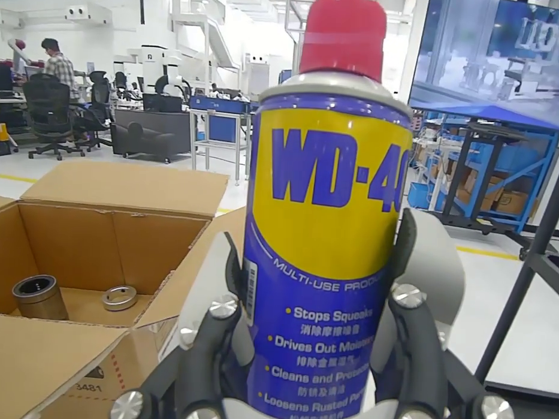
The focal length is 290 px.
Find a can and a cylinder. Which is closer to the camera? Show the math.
Can: pixel (326, 219), depth: about 8.6 cm
Cylinder: pixel (39, 295), depth: about 35.1 cm
Comparison: 8.6 < 35.1
Closer: can
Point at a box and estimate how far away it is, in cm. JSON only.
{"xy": [20, 362], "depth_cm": 17.6}
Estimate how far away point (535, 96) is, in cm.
244.9
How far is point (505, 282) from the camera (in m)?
2.06
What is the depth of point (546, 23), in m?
2.21
